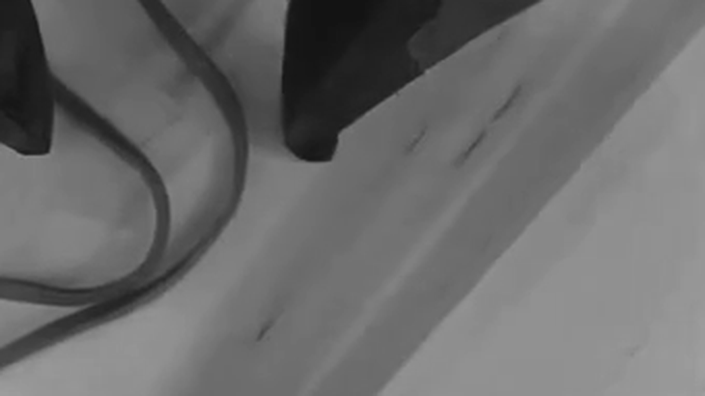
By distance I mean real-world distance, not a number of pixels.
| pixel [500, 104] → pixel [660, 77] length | 2.4 centimeters. |
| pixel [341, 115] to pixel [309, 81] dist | 0.8 centimeters. |
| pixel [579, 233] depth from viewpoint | 10.3 centimeters. |
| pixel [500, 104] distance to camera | 10.7 centimeters. |
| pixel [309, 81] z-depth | 8.5 centimeters. |
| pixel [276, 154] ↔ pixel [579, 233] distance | 4.5 centimeters. |
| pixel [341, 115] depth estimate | 9.1 centimeters. |
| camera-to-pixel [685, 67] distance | 11.1 centimeters. |
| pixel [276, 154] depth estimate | 10.2 centimeters. |
